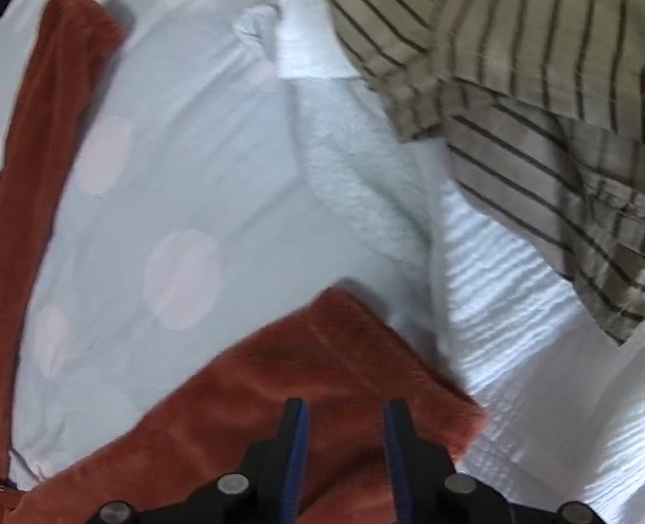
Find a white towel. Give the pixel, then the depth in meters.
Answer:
[351,161], 0.218 meters

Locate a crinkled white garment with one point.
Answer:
(576, 385)

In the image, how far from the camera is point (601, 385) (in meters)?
0.14

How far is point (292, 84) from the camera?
0.23 metres

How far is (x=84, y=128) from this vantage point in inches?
11.53

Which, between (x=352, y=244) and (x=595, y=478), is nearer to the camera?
(x=595, y=478)

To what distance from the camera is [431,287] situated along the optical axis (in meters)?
0.20

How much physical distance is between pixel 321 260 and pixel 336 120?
0.272ft

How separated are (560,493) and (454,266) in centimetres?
12.8

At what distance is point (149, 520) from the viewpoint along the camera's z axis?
0.07 m

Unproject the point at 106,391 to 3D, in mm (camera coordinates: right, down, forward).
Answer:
(-174, 97, 267)

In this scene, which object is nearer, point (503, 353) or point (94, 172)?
point (503, 353)

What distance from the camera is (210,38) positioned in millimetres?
256

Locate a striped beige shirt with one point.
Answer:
(608, 66)

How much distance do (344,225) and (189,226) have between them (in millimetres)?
104

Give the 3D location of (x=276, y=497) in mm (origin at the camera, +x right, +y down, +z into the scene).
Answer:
(-11, 51, 75)

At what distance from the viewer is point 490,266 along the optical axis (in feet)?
0.58

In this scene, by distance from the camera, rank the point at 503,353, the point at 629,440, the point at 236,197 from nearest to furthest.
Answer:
the point at 629,440, the point at 503,353, the point at 236,197

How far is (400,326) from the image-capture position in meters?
0.20

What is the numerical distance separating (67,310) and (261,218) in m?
0.20
